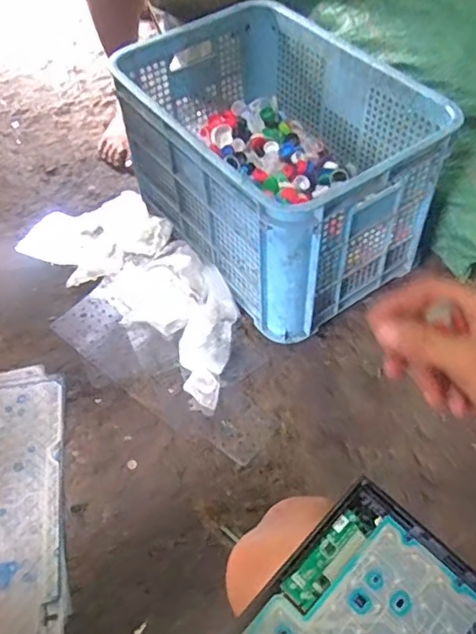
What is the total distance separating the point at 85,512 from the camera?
82.7 cm

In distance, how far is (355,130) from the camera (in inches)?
41.18

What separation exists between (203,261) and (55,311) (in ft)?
0.93

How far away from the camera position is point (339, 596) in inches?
13.36

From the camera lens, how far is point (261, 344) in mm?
1002

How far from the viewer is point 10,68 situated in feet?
4.83

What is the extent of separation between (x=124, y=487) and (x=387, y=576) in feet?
1.84

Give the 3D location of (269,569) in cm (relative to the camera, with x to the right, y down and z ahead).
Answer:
(2.1, 16.9, 38.1)

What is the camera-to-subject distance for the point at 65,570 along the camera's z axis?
779 mm

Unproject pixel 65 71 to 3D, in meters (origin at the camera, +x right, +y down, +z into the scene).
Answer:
(-0.431, -0.611, 1.465)

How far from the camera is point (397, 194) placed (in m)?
0.88

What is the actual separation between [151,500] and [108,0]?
92.2cm

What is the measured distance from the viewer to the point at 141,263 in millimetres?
1095

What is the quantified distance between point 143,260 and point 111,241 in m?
0.09

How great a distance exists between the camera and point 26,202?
1.21 meters

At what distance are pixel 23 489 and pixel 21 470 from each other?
32mm

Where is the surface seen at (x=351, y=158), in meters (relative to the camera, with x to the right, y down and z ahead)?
(0.211, -0.295, 1.091)

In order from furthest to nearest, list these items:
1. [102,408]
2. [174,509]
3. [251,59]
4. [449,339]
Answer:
[251,59] → [102,408] → [174,509] → [449,339]

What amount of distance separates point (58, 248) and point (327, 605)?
3.083 ft

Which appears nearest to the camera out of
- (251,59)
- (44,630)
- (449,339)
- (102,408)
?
(449,339)

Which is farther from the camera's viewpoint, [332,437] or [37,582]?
[332,437]

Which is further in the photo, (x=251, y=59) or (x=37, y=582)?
(x=251, y=59)

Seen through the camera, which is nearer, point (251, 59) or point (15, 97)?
point (251, 59)
